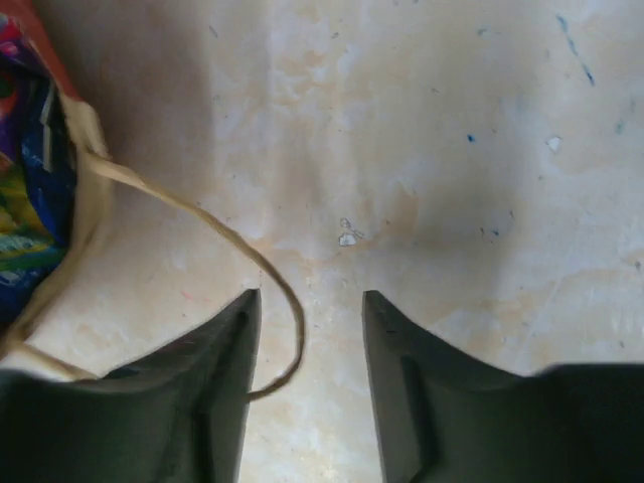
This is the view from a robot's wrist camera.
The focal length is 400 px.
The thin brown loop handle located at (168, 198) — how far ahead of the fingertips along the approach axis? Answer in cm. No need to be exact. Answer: I'd say 8 centimetres.
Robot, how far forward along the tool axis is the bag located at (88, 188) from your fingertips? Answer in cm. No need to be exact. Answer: Approx. 8 centimetres.
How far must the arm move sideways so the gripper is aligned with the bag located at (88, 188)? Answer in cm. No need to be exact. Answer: 13 centimetres left or so.
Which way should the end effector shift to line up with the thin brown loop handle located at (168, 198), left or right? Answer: For the thin brown loop handle located at (168, 198), it's left.
